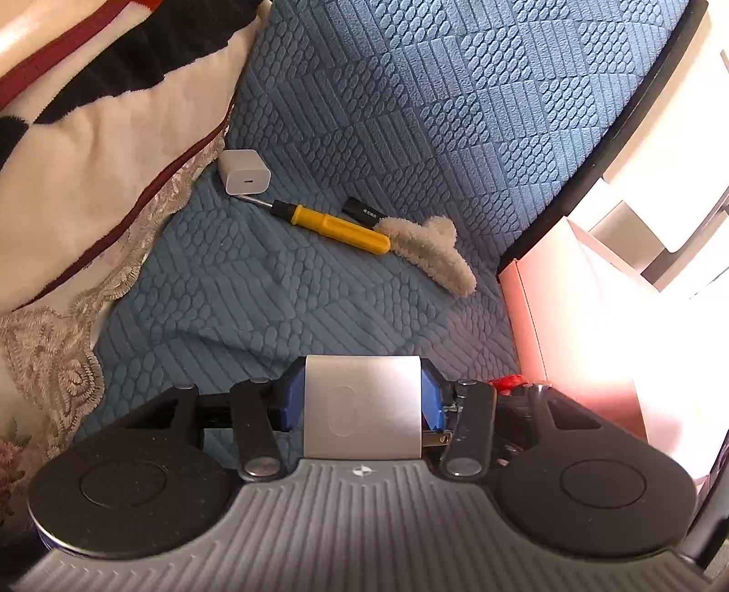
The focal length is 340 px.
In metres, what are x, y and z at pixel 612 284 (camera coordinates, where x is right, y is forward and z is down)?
(0.377, 0.421, -0.005)

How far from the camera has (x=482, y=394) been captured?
0.298 feet

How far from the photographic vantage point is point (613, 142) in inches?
11.09

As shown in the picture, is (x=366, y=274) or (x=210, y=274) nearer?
(x=210, y=274)

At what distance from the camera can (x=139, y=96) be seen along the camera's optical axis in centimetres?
13.9

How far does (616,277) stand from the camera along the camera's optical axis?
0.410 m

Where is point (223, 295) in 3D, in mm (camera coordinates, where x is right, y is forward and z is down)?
(-107, 246, 6)

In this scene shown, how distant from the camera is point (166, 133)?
0.601ft

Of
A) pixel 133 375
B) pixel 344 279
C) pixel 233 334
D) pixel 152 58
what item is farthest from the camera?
pixel 344 279

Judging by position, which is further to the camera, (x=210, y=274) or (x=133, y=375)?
(x=210, y=274)

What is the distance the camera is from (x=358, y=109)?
30.5 centimetres

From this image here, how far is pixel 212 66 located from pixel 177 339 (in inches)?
8.21

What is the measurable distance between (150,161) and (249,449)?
195 mm

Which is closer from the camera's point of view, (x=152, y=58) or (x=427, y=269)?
(x=152, y=58)

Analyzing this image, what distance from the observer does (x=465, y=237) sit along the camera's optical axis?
0.409 metres

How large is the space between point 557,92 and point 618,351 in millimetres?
258

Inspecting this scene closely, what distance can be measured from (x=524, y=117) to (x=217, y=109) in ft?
0.965

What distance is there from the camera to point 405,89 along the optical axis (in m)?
0.286

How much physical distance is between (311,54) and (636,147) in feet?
1.258

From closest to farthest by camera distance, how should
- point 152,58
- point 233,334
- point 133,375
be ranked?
point 152,58 < point 133,375 < point 233,334

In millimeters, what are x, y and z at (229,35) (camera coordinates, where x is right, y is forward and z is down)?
(-114, 216, -215)

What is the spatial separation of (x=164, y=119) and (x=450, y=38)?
249mm

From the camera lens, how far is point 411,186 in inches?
14.34
